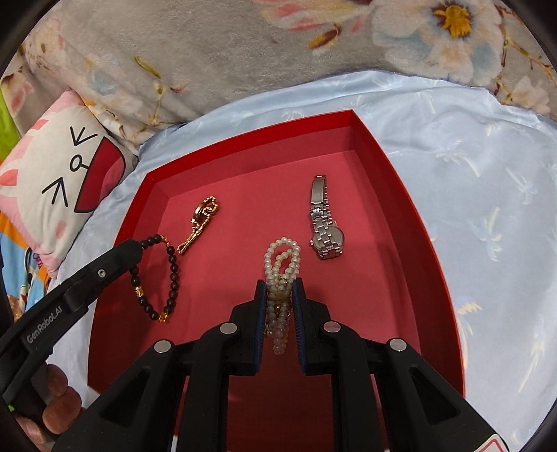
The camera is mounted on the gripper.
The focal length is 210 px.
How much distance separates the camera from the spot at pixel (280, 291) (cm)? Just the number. 12.6
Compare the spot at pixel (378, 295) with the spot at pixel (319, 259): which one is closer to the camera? spot at pixel (378, 295)
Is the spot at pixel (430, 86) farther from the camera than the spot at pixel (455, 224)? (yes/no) yes
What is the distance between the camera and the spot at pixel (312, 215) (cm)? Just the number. 16.9
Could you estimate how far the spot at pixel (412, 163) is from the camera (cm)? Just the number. 17.3
